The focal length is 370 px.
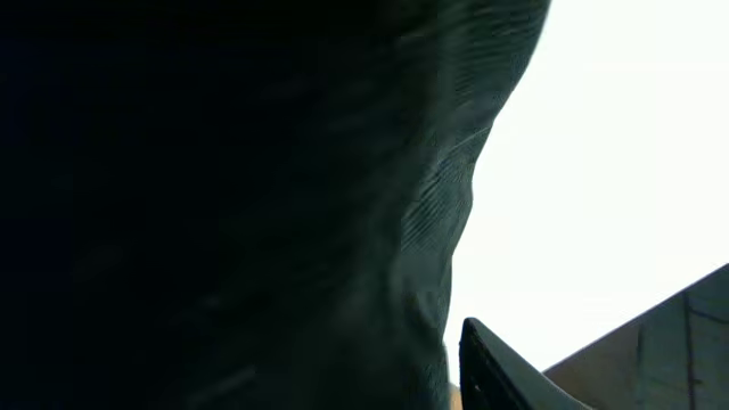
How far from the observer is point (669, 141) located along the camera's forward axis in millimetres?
329

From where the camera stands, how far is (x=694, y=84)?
0.29 metres

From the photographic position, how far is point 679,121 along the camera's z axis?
1.027 feet

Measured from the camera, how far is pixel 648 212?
1.285 ft

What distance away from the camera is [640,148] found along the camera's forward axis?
34.2cm

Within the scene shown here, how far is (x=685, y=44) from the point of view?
271 millimetres

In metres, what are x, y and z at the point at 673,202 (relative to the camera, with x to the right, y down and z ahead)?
(0.313, -0.003, 0.373)

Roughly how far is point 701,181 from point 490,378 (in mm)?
406

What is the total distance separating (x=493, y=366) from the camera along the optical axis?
0.226ft

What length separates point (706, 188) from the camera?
0.35m

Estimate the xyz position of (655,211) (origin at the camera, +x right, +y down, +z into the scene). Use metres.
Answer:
(0.306, 0.006, 0.388)

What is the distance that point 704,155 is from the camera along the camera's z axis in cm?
32.7

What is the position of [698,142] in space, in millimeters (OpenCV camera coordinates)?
(291, -55, 322)
